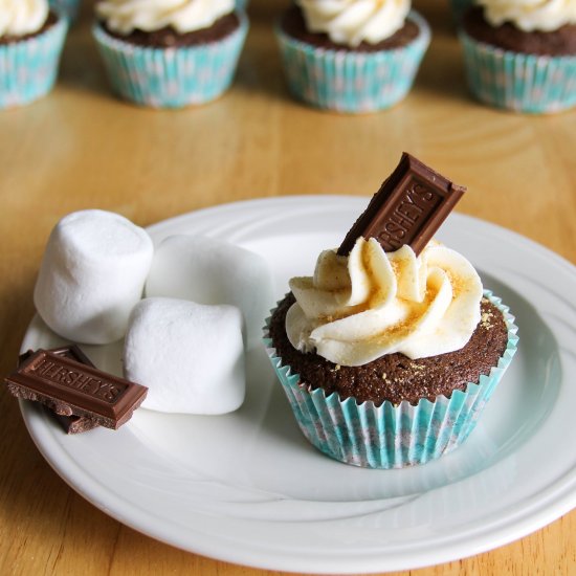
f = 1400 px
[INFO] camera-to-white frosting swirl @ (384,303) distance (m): 0.36
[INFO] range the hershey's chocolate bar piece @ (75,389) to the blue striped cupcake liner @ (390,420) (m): 0.08
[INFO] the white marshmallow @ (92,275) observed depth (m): 0.40
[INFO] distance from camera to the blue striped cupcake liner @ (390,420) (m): 0.37
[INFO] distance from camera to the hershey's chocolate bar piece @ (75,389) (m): 0.37
